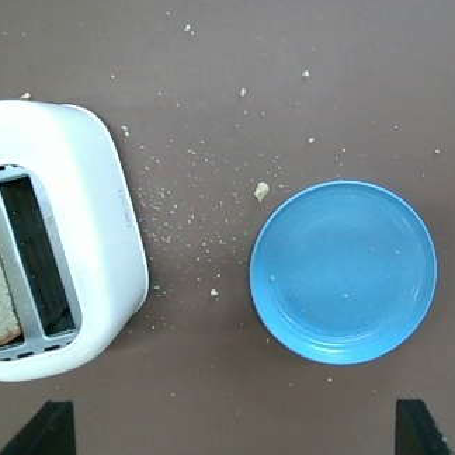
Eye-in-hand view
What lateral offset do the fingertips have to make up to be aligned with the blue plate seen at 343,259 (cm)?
right: 8.7
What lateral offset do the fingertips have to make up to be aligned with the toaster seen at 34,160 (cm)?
left: 16.9
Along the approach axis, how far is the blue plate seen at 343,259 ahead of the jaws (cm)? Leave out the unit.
42.2
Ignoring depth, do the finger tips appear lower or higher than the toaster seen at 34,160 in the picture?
lower
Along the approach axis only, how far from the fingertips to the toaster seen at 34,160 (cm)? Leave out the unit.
25.3
